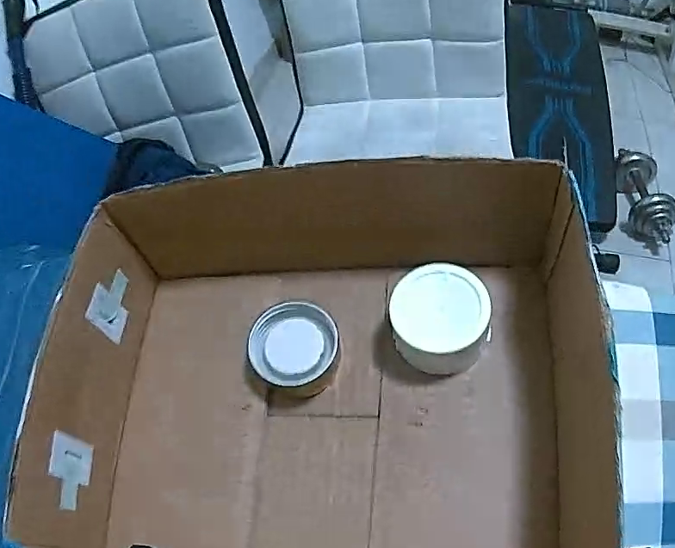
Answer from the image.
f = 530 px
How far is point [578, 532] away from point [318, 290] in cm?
25.5 centimeters
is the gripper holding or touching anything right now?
no, nothing
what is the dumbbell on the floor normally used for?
it's used for lifting to build muscle and strength.
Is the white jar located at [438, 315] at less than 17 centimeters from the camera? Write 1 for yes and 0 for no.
0
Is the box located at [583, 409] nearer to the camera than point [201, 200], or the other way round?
The box located at [583, 409]
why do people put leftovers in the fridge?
the cold slows down germs so the food stays good for longer.
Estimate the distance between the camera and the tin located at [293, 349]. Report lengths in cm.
36.1 centimeters
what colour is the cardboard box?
brown
